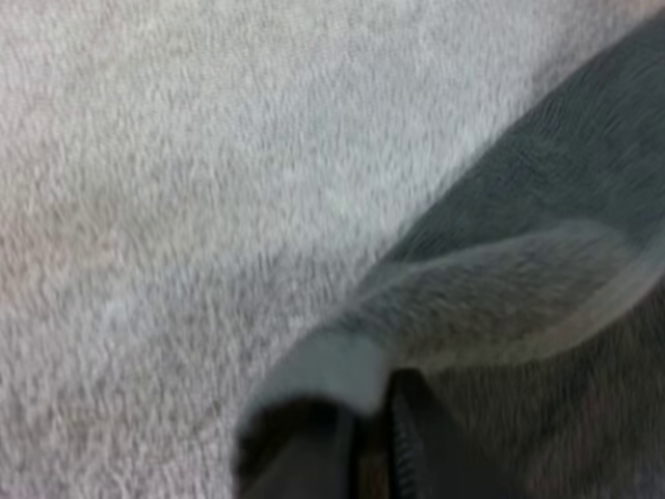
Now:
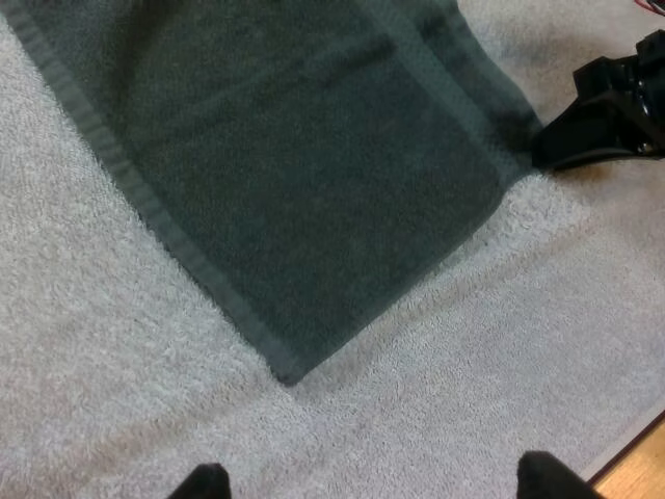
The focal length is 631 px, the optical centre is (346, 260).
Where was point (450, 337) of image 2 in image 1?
out of view
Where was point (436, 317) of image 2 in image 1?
out of view
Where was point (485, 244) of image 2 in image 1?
out of view
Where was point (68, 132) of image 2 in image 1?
out of view
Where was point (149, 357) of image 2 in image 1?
out of view
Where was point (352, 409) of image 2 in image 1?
out of view
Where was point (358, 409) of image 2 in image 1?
out of view
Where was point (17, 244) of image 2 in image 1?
out of view
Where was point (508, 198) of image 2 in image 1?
out of view
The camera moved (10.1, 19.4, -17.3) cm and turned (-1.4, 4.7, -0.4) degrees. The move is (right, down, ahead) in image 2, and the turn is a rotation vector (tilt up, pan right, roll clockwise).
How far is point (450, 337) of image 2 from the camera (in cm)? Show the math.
Match in image 1: out of view, so can't triangulate
Estimated depth ≈ 38.6 cm
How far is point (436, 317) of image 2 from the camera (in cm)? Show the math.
Match in image 1: out of view, so can't triangulate
Estimated depth ≈ 38.7 cm
